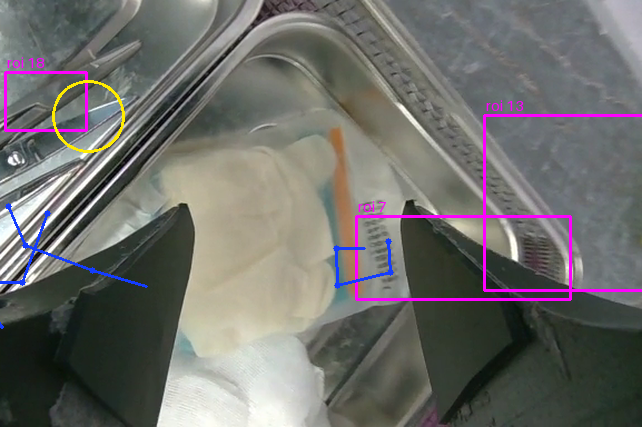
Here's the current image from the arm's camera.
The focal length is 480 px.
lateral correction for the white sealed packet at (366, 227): Right
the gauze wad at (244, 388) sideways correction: Left by 2.2 cm
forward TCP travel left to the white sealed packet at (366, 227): 3.6 cm
